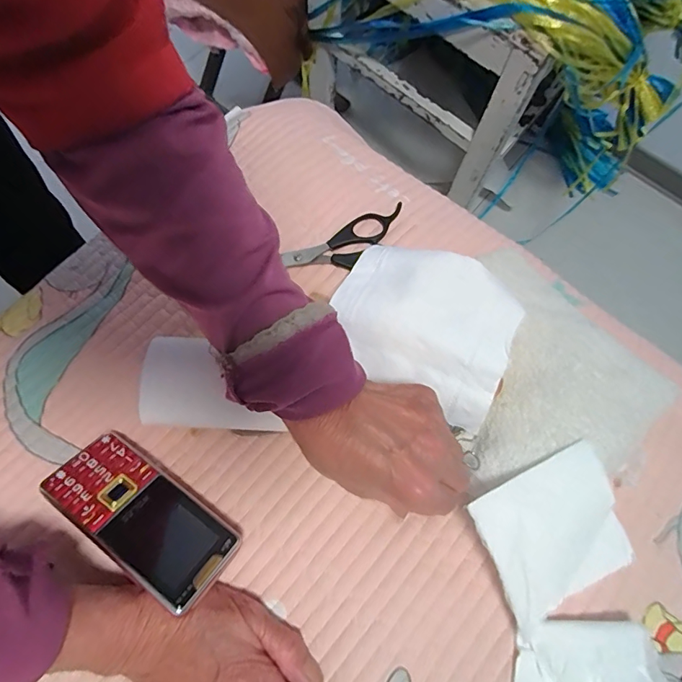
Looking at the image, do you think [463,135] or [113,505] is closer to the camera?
[113,505]

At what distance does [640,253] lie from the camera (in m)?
1.224

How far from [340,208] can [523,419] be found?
22.2 centimetres

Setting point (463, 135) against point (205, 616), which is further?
point (463, 135)

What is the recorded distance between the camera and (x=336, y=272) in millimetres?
374

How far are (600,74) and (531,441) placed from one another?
59.3 cm

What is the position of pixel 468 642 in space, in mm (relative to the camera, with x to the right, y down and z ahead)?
(79, 187, 278)

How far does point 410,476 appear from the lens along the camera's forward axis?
9.42 inches

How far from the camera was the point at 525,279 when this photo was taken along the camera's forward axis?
36.5 cm

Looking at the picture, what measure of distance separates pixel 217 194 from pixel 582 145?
115.2 cm

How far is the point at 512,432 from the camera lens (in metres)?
0.301

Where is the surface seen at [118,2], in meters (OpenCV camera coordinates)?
(-0.089, -0.136, 0.179)

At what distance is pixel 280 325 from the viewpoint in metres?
0.240

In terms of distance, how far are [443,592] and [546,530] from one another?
0.249 feet

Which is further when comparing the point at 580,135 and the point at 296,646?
the point at 580,135

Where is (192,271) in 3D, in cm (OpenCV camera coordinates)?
(-7.6, -3.5, 22.8)

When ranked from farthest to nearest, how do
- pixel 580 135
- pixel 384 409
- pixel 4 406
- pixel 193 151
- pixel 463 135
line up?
pixel 580 135 > pixel 463 135 > pixel 4 406 > pixel 384 409 > pixel 193 151

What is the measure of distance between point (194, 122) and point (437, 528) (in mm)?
281

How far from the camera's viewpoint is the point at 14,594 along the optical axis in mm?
229

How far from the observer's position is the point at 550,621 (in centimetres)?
27.3

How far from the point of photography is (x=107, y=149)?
20.5cm

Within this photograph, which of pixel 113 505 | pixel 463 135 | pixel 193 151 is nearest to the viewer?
pixel 193 151

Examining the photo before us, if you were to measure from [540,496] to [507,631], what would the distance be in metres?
0.087
